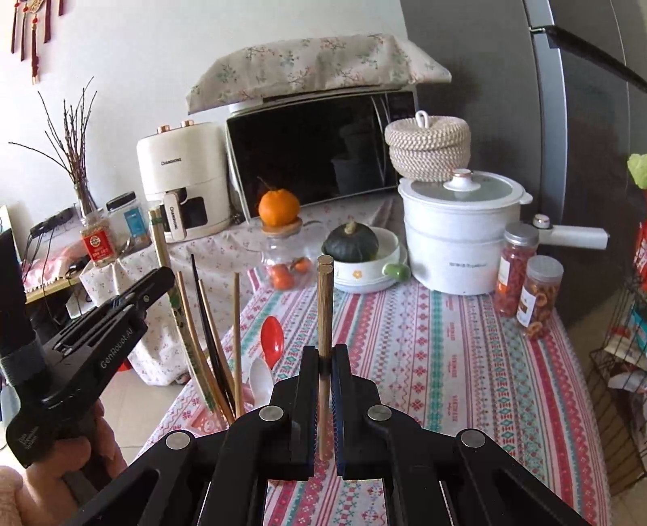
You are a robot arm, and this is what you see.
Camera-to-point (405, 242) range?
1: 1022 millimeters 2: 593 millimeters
2
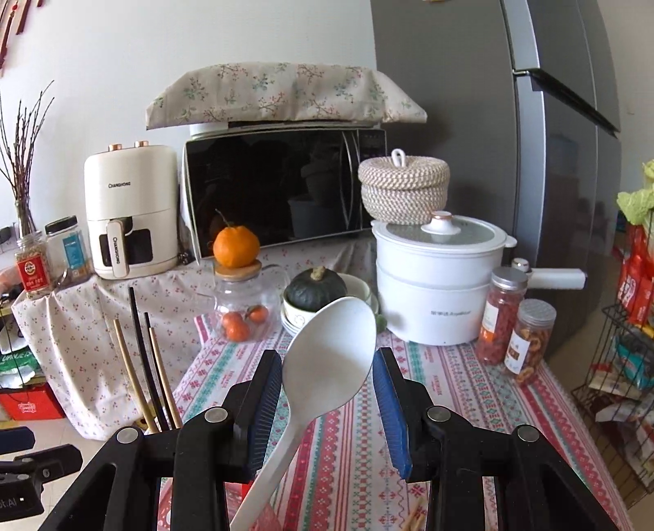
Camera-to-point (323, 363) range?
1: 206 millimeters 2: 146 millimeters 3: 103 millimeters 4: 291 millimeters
2
